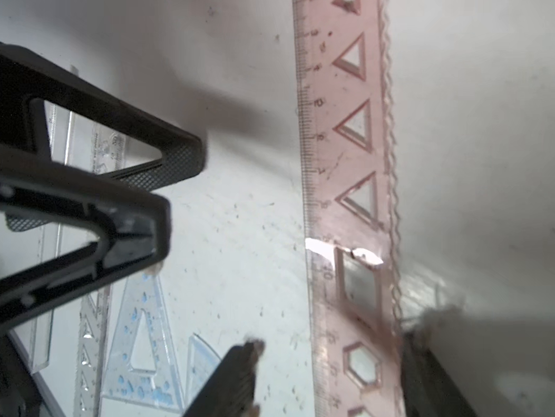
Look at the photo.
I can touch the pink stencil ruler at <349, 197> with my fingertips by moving 0.7 centimeters to the right, 3.0 centimeters up and 3.0 centimeters forward.
